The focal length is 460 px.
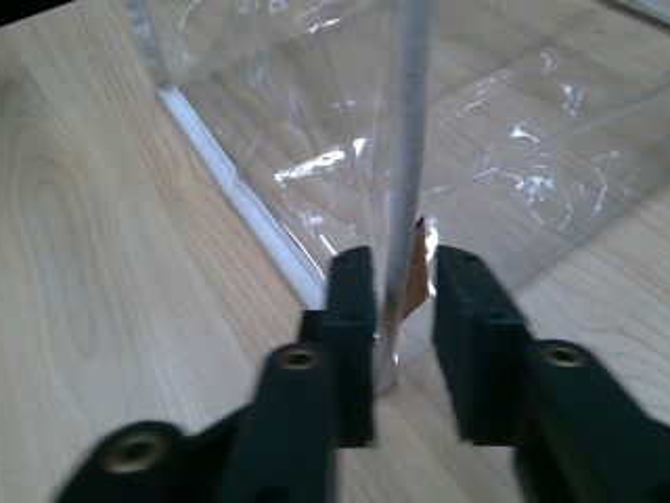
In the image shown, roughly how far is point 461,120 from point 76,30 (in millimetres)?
258

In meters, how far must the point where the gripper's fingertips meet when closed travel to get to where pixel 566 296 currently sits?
0.084

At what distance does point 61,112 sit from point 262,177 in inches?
5.22

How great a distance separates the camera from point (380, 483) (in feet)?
0.439

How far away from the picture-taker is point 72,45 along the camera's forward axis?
0.968 ft

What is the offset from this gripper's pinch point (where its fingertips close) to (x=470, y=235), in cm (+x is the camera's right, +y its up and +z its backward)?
(3.8, 1.3, -6.8)

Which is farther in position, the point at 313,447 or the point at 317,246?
the point at 317,246

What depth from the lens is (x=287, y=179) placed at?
0.208m

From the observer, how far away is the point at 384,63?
24.7cm

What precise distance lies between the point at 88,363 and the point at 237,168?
101mm

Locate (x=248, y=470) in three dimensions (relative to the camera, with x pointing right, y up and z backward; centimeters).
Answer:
(-0.9, -2.4, -5.0)

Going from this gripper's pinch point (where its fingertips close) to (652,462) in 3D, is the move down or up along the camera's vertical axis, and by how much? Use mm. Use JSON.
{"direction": "down", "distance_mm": 16}

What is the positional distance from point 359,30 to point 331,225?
0.142 m

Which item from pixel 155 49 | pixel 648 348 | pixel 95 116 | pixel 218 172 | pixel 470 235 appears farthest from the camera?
pixel 155 49

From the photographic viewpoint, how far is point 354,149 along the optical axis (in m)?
0.213

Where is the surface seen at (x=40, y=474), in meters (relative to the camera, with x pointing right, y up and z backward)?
(-0.093, -0.071, -0.150)

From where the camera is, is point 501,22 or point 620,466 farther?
point 501,22

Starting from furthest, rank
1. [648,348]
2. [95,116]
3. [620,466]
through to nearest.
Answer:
[95,116] → [648,348] → [620,466]

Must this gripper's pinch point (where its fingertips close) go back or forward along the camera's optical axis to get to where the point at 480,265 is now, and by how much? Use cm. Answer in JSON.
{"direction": "back", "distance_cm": 2.0}

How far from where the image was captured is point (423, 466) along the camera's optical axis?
0.135 metres

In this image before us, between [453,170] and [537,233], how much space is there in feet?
0.152

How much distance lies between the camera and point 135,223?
0.205 m

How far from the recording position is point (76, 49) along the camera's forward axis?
0.291m

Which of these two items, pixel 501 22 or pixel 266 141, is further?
pixel 501 22

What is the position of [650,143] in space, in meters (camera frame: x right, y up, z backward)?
(0.141, 0.048, -0.194)

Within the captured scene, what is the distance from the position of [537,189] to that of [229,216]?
13.2 centimetres

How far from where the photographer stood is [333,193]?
199 mm
